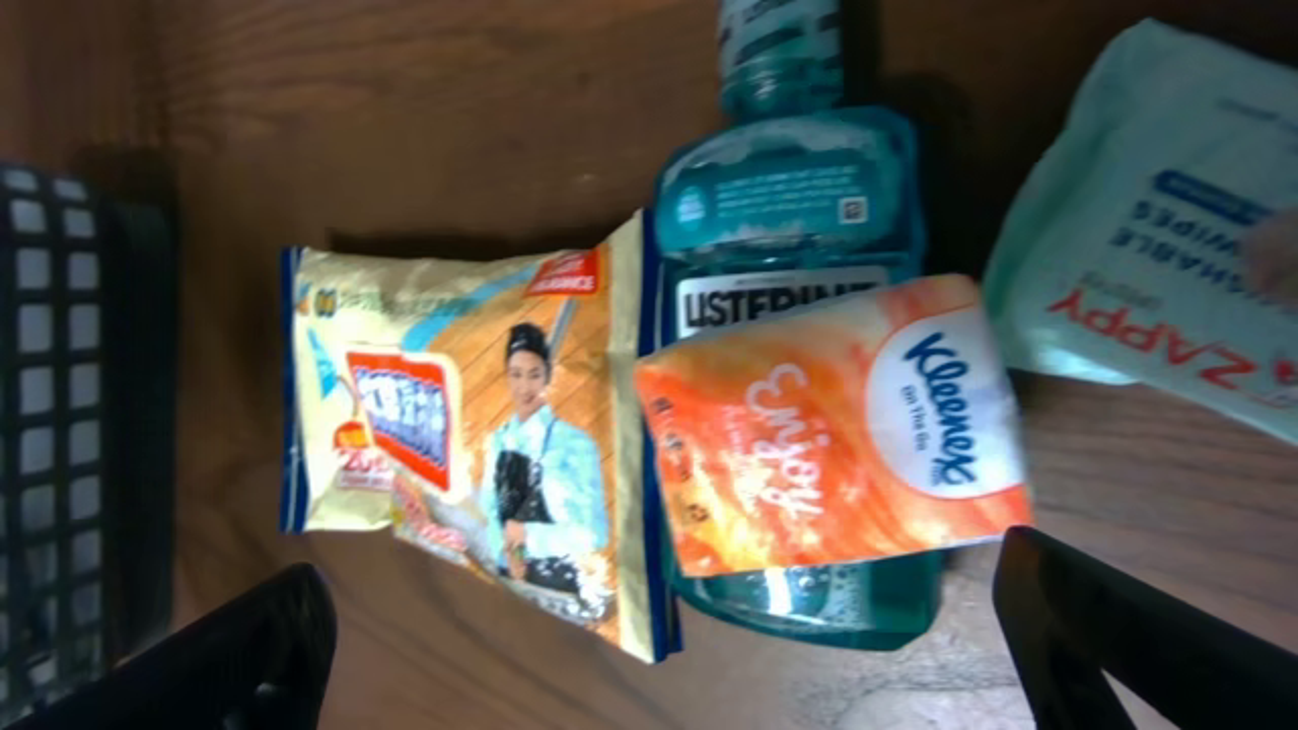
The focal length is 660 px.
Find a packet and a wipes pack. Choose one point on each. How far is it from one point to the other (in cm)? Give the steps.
Packet: at (832, 412), depth ~ 12.8 cm
Wipes pack: at (1142, 274), depth ~ 12.1 cm
Gap across the image ~ 6.1 cm
Depth gap = 12.8 - 12.1 = 0.7 cm
Total distance = sqrt(gap across the image**2 + depth gap**2) = sqrt(6.1**2 + 0.7**2) = 6.1 cm
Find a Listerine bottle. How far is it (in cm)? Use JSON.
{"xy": [785, 205], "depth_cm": 15.5}
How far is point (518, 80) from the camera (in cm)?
25.3
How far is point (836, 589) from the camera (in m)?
0.157
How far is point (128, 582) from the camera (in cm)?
43.2
